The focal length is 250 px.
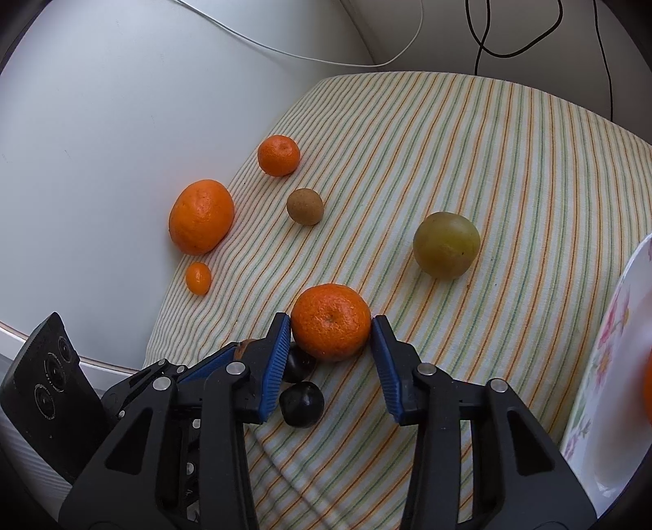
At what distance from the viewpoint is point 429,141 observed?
0.490ft

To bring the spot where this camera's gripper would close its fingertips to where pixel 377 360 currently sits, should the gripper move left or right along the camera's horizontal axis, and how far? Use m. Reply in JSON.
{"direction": "right", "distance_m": 0.019}

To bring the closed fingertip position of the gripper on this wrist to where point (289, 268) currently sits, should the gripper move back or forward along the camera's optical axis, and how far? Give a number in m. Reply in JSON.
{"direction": "forward", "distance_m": 0.032}

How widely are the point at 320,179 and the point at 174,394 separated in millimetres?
166

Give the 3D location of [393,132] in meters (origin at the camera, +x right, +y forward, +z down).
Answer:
(0.050, 0.168, -0.094)

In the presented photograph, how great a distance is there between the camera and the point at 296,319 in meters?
0.111

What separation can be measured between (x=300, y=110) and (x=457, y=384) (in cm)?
28.9

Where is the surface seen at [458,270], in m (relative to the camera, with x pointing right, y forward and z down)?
(0.058, 0.100, 0.006)

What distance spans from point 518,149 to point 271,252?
0.607 feet

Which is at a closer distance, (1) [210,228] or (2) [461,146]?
(2) [461,146]

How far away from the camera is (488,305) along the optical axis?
9.8 centimetres

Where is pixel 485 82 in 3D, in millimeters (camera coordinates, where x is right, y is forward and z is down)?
(138, 145, -153)

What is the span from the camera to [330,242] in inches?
6.14

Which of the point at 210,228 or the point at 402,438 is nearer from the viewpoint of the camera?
the point at 402,438

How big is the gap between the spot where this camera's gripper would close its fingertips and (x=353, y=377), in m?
0.030

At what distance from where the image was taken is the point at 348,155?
0.181 metres

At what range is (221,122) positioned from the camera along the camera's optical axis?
0.225 meters

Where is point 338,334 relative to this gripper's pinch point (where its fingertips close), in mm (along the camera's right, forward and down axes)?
(4, -27, -4)

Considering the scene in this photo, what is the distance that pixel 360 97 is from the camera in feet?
0.686

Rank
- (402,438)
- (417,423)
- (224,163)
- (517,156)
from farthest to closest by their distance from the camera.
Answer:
(224,163)
(517,156)
(402,438)
(417,423)

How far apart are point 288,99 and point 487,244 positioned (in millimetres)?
283

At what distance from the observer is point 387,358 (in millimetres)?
84

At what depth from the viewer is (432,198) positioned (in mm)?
134

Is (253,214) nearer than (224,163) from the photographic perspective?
Yes

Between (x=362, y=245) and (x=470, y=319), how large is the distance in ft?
0.237

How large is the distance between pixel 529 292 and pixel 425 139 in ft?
0.393

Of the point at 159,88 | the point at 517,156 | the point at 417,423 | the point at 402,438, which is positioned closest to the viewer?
the point at 417,423
